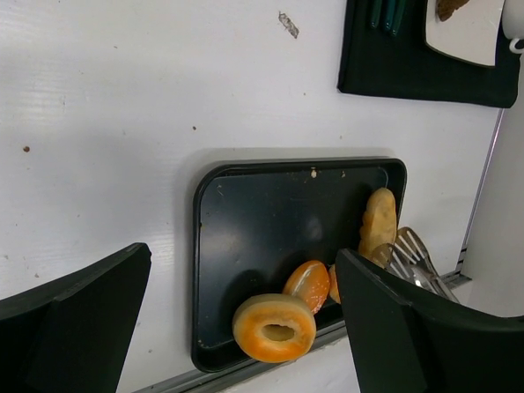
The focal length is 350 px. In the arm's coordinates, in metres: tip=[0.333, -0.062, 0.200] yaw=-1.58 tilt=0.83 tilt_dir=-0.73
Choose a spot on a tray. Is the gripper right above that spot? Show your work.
Tray: pixel (267, 218)
Spot straight below the gripper: (121, 181)
Gap right in the image: about 0.160 m
Gap up in the image: about -0.061 m
Image right, in the arm's axes = (cos(yaw), sin(yaw)) = (cos(-1.58), sin(-1.58)) = (-0.009, -1.000)
Image up, in the arm's axes = (-sin(yaw), cos(yaw)) = (1.000, -0.009)
Move = gap right * image right + gap up * image up = 0.160 * (-0.009, -1.000) + (-0.061) * (1.000, -0.009) = (-0.062, -0.159) m
Target = tip + move = (0.333, -0.062) + (-0.062, -0.159) = (0.271, -0.221) m
Distance to move = sqrt((-0.062)^2 + (-0.159)^2) = 0.171 m
Lined up (within 0.02 m)? 0.171 >= 0.02, so no
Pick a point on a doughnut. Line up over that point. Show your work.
Doughnut: pixel (275, 329)
Spot straight below the gripper: (121, 181)
Gap right in the image: about 0.147 m
Gap up in the image: about -0.187 m
Image right, in the arm's axes = (cos(yaw), sin(yaw)) = (cos(-1.58), sin(-1.58)) = (-0.009, -1.000)
Image up, in the arm's axes = (-sin(yaw), cos(yaw)) = (1.000, -0.009)
Move = gap right * image right + gap up * image up = 0.147 * (-0.009, -1.000) + (-0.187) * (1.000, -0.009) = (-0.188, -0.145) m
Target = tip + move = (0.333, -0.062) + (-0.188, -0.145) = (0.145, -0.207) m
Distance to move = sqrt((-0.188)^2 + (-0.145)^2) = 0.237 m
Already lined up (within 0.02 m)? 0.237 >= 0.02, so no
